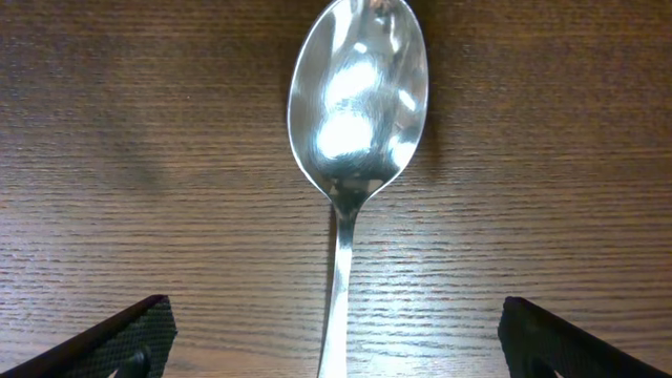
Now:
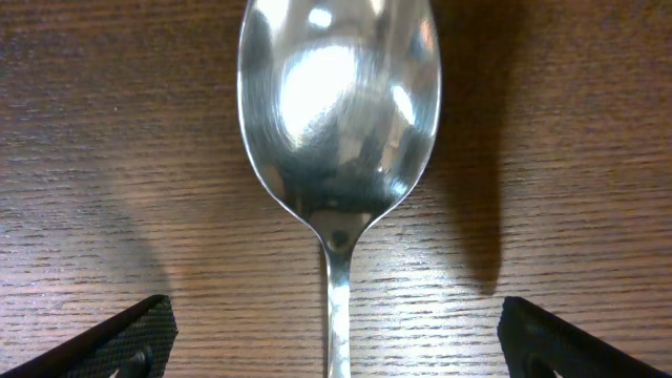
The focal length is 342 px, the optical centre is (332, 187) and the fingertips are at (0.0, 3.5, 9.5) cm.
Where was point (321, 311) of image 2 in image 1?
[327, 267]
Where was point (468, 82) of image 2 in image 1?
[437, 93]
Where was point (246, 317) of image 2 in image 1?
[266, 270]
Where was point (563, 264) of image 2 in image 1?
[511, 235]
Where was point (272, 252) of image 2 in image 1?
[293, 216]
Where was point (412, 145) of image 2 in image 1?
[410, 129]
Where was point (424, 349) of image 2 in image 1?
[405, 302]
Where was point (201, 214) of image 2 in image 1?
[241, 182]
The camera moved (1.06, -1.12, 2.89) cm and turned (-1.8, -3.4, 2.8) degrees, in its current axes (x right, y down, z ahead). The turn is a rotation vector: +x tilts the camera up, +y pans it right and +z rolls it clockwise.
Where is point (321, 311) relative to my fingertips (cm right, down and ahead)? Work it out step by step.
In image 1: (327, 267)
Lens distortion: small
Corrected for the turn = (327, 267) rotated by (1.8, 3.4, -2.8) degrees = (351, 255)
Disparity in y = 255 - 311 = -56 px
Pixels from centre = 255 - 187 = 68 px
Depth = (focal length · move down - pixels from centre · move ahead) / disparity = (342 · (-1.12) - 68 · 2.89) / (-56) = (-383.04 - 196.52) / (-56) = -579.56 / (-56) = 10.3 cm
Right of the camera = (x - centre x) · depth / focal length = (321 - 332) · 10.3 / 342 = -0.3 cm
Down from the camera = (y - centre y) · depth / focal length = (311 - 187) · 10.3 / 342 = 3.7 cm
Offset = (right, down, depth) - fingertips = (-0.3, 3.7, 10.3) - (0.0, 3.5, 9.5) = (-0.3, 0.2, 0.8) cm
Would closing now pinch that exact spot? maybe
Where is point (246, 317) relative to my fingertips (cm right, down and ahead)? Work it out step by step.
In image 1: (266, 270)
Lens distortion: small
Corrected for the turn = (266, 270) rotated by (1.8, 3.4, -2.8) degrees = (291, 261)
Disparity in y = 261 - 317 = -56 px
Pixels from centre = 261 - 187 = 74 px
Depth = (focal length · move down - pixels from centre · move ahead) / disparity = (342 · (-1.12) - 74 · 2.89) / (-56) = (-383.04 - 213.86) / (-56) = -596.9 / (-56) = 10.7 cm
Right of the camera = (x - centre x) · depth / focal length = (246 - 332) · 10.7 / 342 = -2.7 cm
Down from the camera = (y - centre y) · depth / focal length = (317 - 187) · 10.7 / 342 = 4.1 cm
Offset = (right, down, depth) - fingertips = (-2.7, 4.1, 10.7) - (0.0, 3.5, 9.5) = (-2.7, 0.6, 1.2) cm
Would closing now pinch that exact spot? maybe
